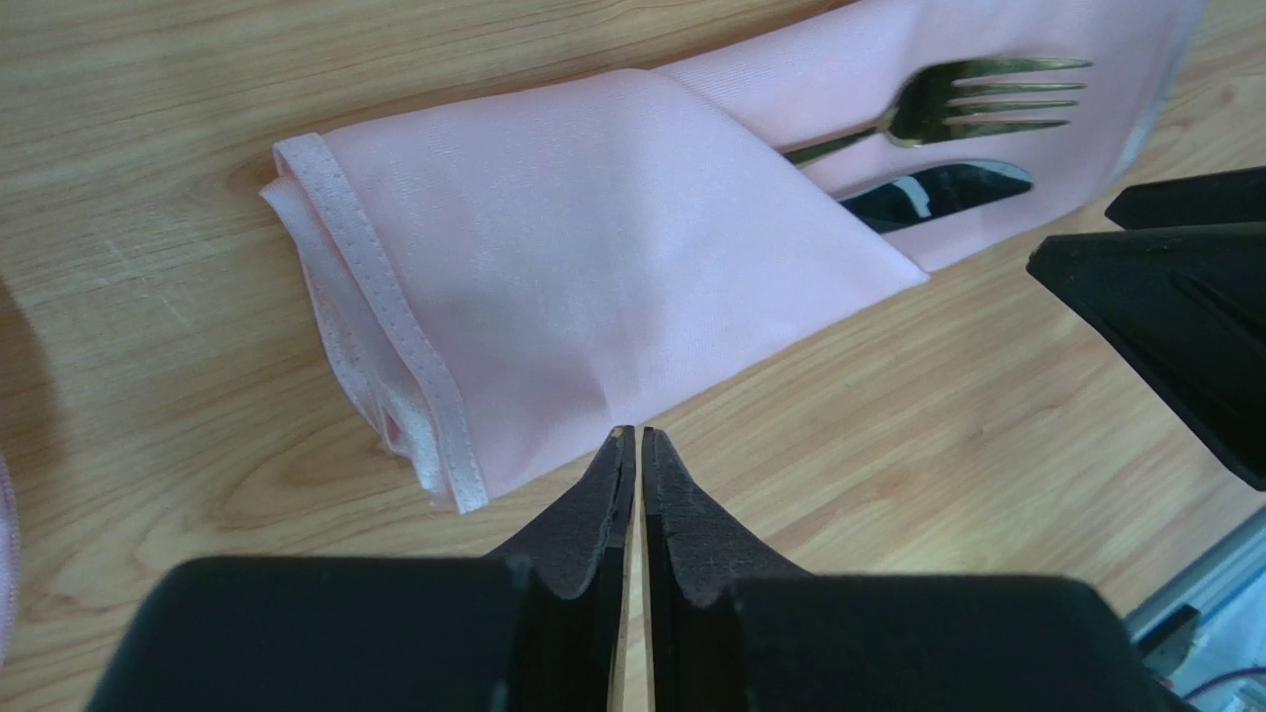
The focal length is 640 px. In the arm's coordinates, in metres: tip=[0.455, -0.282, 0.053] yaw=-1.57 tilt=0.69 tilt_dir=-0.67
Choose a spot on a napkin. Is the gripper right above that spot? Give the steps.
Napkin: pixel (574, 245)
Where the gripper would land: (611, 417)
Gap right in the picture ≈ -0.009 m
Gap up in the picture ≈ 0.045 m
Picture right, in the arm's axes = (cos(yaw), sin(yaw)) = (cos(-1.57), sin(-1.57)) = (0.001, -1.000)
Picture up, in the arm's axes = (-sin(yaw), cos(yaw)) = (1.000, 0.001)
Move = gap right · picture right + gap up · picture up = -0.009 · (0.001, -1.000) + 0.045 · (1.000, 0.001) = (0.045, 0.009) m
New position = tip + move = (0.455, -0.282) + (0.045, 0.009) = (0.500, -0.273) m
Distance to move = √(0.045² + 0.009²) = 0.046 m
Lined up (within 0.02 m)? 0.046 ≥ 0.02, so no
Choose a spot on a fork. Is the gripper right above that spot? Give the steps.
Fork: pixel (930, 117)
Where the gripper would land: (611, 417)
Gap right in the picture ≈ 0.106 m
Gap up in the picture ≈ 0.073 m
Picture right, in the arm's axes = (cos(yaw), sin(yaw)) = (cos(-1.57), sin(-1.57)) = (0.001, -1.000)
Picture up, in the arm's axes = (-sin(yaw), cos(yaw)) = (1.000, 0.001)
Move = gap right · picture right + gap up · picture up = 0.106 · (0.001, -1.000) + 0.073 · (1.000, 0.001) = (0.073, -0.106) m
New position = tip + move = (0.455, -0.282) + (0.073, -0.106) = (0.528, -0.388) m
Distance to move = √(0.073² + (-0.106)²) = 0.129 m
Lined up (within 0.02 m)? 0.129 ≥ 0.02, so no
